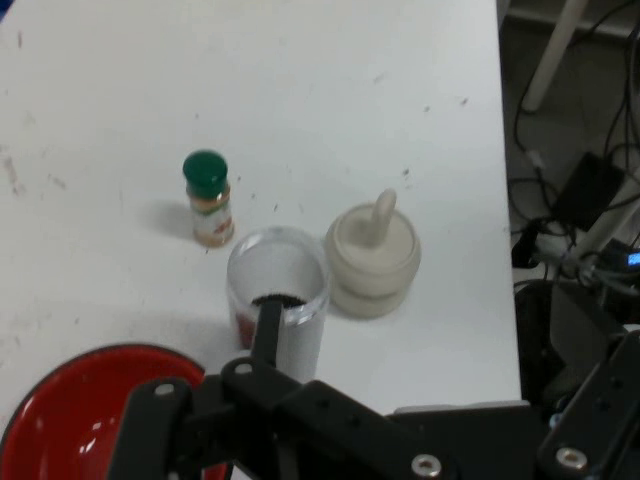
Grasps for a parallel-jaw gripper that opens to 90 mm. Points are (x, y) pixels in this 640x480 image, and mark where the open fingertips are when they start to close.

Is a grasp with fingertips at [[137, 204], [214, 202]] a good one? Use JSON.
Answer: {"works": false, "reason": "finger_hits_object"}

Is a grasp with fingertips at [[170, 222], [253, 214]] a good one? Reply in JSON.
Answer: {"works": false, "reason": "slips"}

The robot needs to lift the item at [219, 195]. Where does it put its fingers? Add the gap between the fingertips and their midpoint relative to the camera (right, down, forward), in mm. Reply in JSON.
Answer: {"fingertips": [[173, 193], [241, 185]], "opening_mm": 57, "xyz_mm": [-97, -43, 518]}

